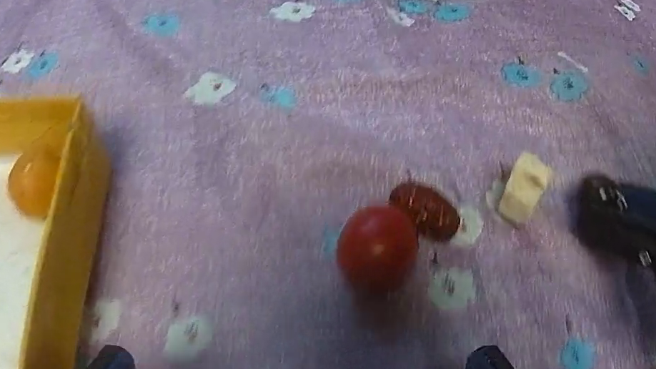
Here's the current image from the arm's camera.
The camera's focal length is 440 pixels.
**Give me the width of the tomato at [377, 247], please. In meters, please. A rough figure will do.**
0.03 meters, roughly.

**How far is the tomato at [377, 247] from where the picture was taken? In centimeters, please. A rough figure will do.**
I'd say 15 centimeters.

